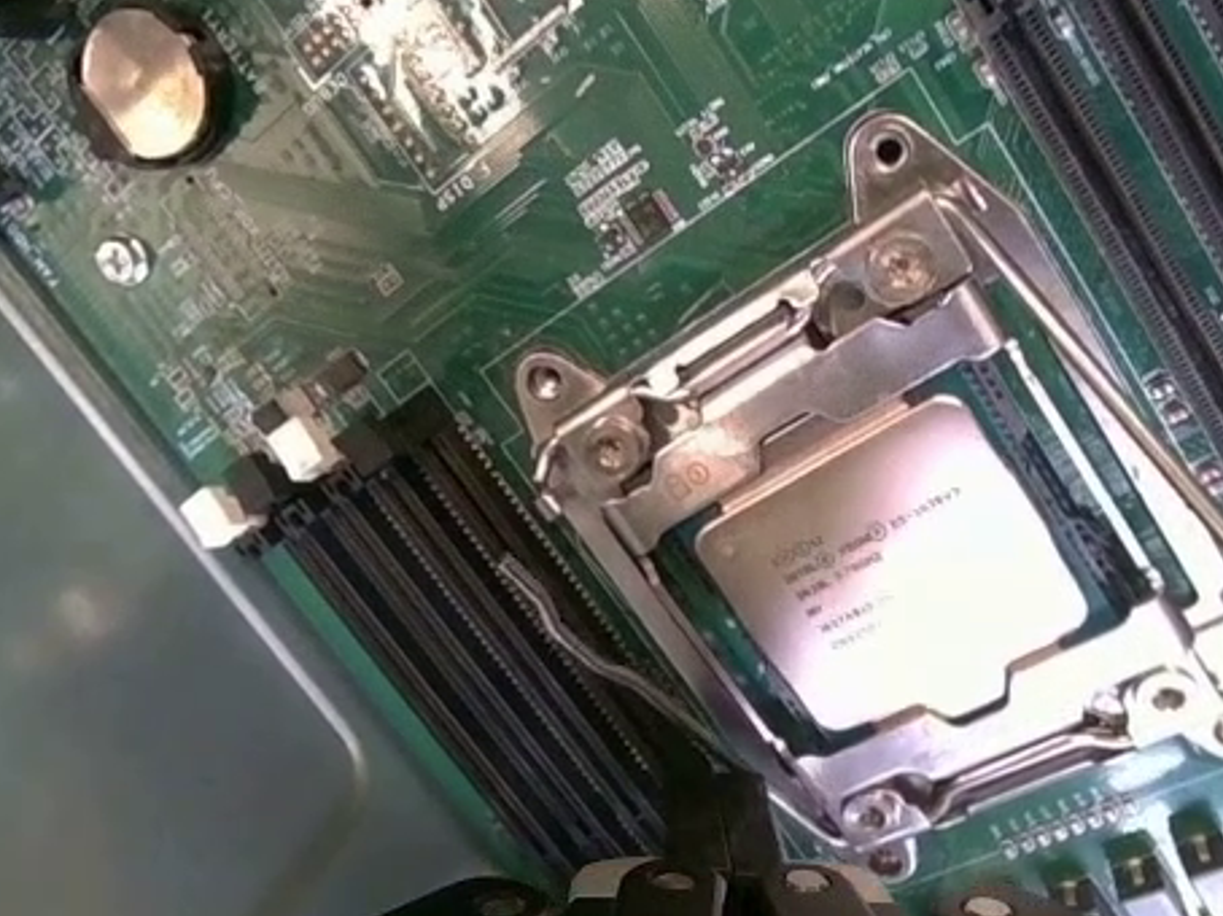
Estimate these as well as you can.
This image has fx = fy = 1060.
Question: Suppose the robot wants the lowered cpu cover at 941,311 dead centre in its view. Should it rotate the camera right or left?
Answer: right

Question: Looking at this photo, which side of the thin locking lever holds the chip at 909,561, right or left?
Answer: right

Question: Which has fewer pixel columns between it and the image's left edge: the thin locking lever or the chip at 909,561?
Answer: the thin locking lever

